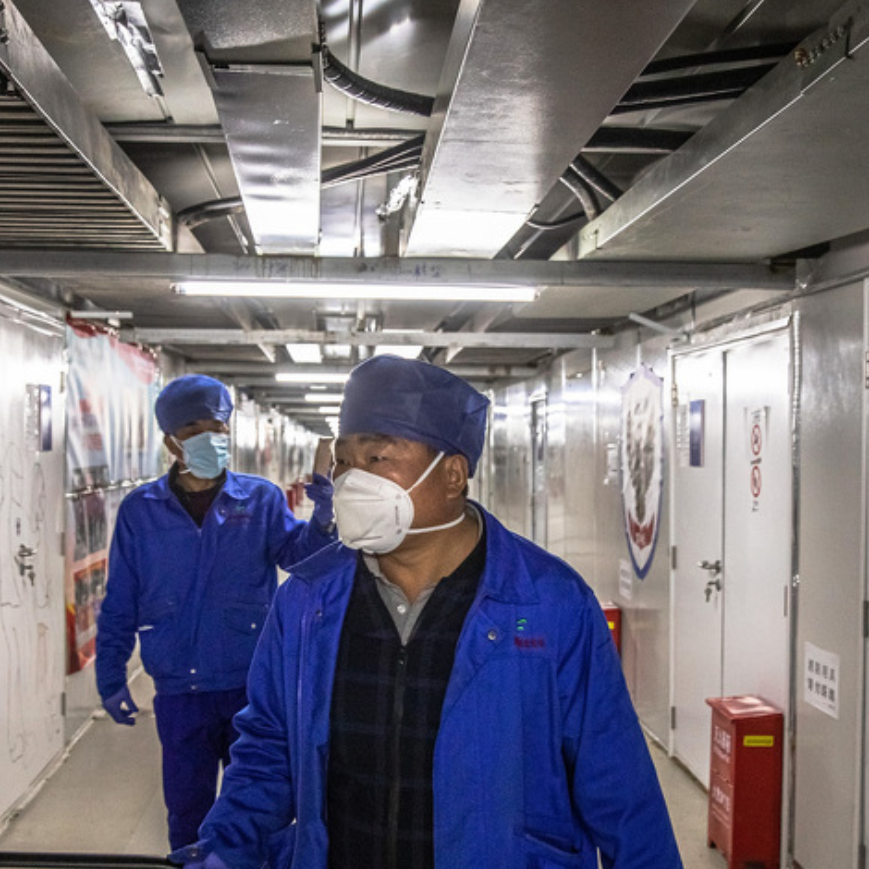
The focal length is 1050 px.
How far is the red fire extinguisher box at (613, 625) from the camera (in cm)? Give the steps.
Opposite edges: (603, 601), (622, 656)
Physical span ~ 37.3 cm
Apparent span = sqrt((622 - 603)**2 + (656 - 601)**2) = 58 px
Depth = focal length * physical span / apparent span = 1050 * 37.3 / 58 = 675.3 cm
